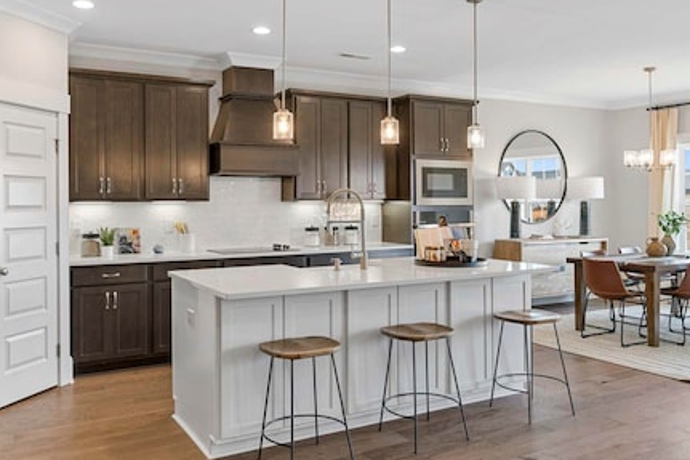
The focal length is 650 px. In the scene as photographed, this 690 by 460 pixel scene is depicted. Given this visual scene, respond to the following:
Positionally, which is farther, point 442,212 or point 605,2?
point 442,212

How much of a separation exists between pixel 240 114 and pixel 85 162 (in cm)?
144

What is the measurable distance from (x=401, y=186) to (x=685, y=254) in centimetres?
317

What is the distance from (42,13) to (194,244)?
7.81 feet

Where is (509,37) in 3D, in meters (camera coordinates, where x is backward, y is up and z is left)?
(-5.41, 1.63, -1.39)

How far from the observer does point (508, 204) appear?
26.9ft

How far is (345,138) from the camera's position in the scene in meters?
6.70

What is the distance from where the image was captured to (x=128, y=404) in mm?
4391

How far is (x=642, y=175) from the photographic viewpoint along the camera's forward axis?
8681 millimetres

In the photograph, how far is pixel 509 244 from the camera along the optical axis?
308 inches

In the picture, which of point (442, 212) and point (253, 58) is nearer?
point (253, 58)

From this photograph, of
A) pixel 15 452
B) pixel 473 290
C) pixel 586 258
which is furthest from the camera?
pixel 586 258

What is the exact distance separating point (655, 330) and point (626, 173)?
357 cm

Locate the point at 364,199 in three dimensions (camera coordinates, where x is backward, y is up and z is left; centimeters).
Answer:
(-695, 33, -21)

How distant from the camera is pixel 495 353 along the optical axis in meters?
4.41

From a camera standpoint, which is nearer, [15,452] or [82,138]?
[15,452]

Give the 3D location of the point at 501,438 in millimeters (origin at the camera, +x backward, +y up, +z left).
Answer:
(-3745, -1177, -890)

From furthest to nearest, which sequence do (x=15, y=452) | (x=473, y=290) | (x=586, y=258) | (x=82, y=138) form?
1. (x=586, y=258)
2. (x=82, y=138)
3. (x=473, y=290)
4. (x=15, y=452)

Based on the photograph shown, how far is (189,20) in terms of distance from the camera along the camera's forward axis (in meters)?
4.80

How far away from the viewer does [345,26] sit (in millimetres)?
5032

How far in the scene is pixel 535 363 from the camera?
535 centimetres

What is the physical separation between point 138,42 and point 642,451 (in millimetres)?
4764

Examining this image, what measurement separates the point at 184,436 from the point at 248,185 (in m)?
3.11
